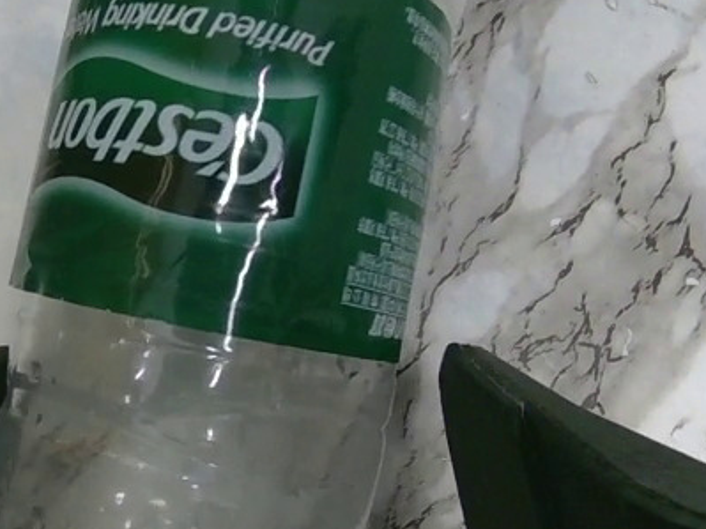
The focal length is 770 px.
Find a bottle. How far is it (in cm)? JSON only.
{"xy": [216, 250], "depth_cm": 10.1}
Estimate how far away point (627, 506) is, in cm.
7.7
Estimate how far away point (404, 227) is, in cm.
11.7
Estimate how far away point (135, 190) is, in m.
0.101
